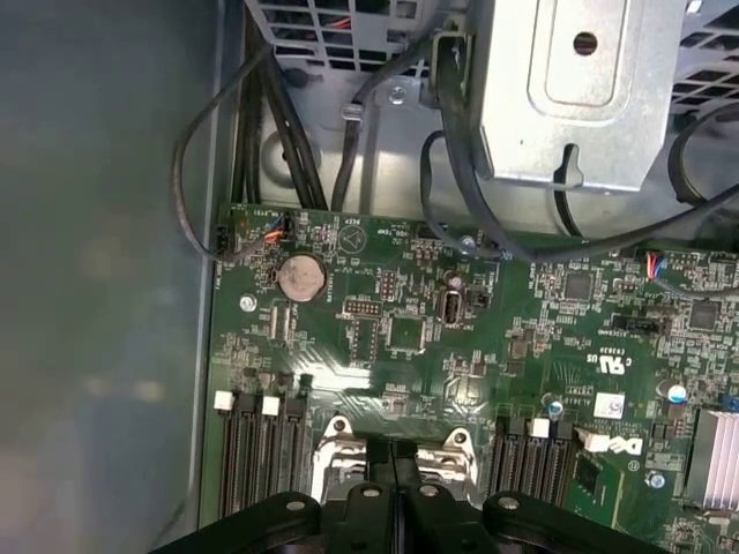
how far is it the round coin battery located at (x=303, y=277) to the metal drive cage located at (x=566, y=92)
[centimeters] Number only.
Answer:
12
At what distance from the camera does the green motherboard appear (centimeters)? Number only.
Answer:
21
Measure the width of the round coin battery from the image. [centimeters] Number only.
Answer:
2
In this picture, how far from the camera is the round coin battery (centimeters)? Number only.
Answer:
20
